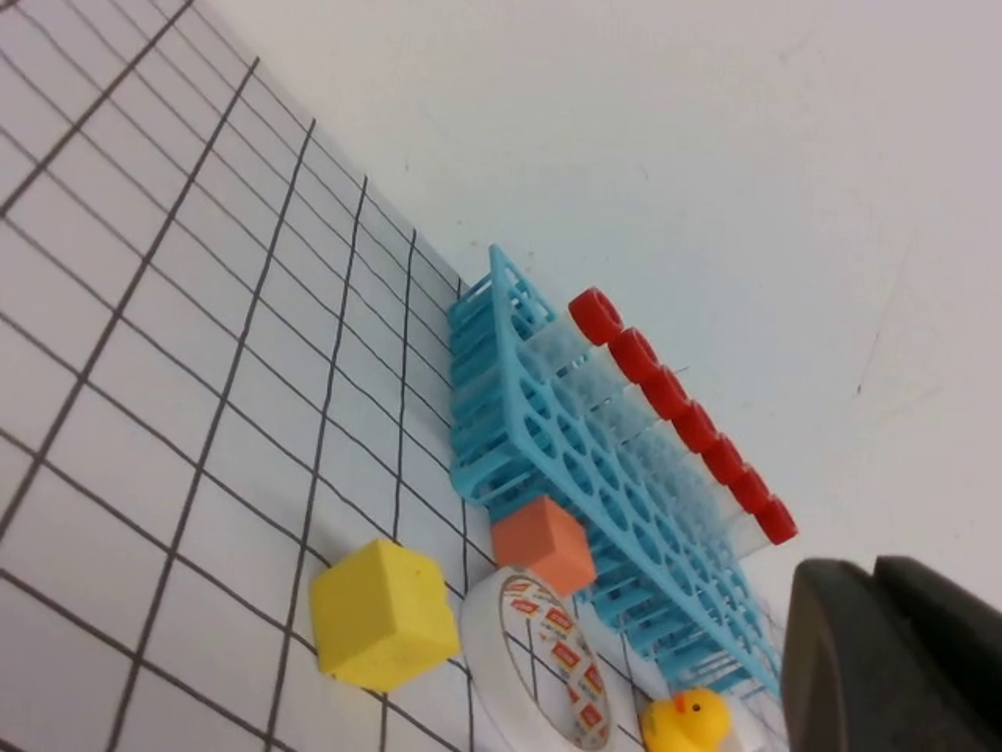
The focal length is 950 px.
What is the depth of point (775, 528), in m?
0.582
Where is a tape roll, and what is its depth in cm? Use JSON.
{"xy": [509, 603], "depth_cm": 44.2}
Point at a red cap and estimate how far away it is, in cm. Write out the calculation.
Position in the image: (592, 312)
Endpoints: (578, 295), (612, 335)
Size in pixels = sqrt((612 - 578)^2 + (335 - 295)^2) = 52 px
Physical size ≈ 2.8 cm
Distance from the camera = focal length * physical size / size in pixels = 950 * 2.8 / 52 = 51.2 cm
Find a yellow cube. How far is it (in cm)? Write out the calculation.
Position in the image: (384, 625)
Endpoints: (363, 548), (397, 685)
Size in pixels = sqrt((397 - 363)^2 + (685 - 548)^2) = 141 px
Physical size ≈ 4.7 cm
Distance from the camera = focal length * physical size / size in pixels = 950 * 4.7 / 141 = 31.7 cm
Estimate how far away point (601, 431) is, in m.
0.538
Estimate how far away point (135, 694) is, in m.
0.240
